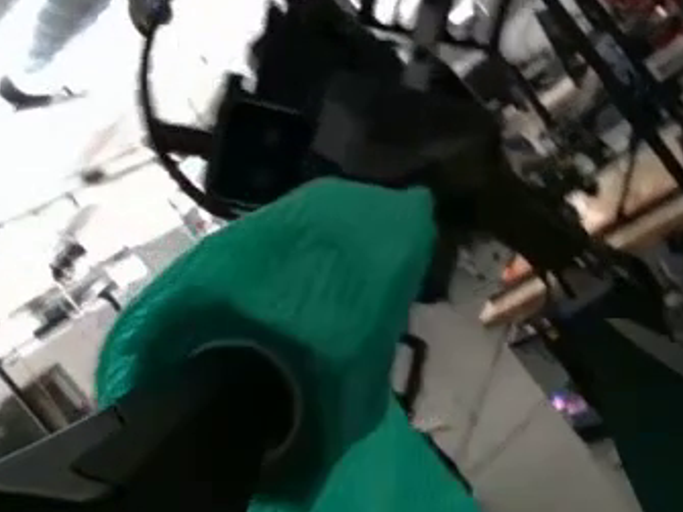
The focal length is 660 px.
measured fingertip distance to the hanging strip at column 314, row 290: 3 cm.
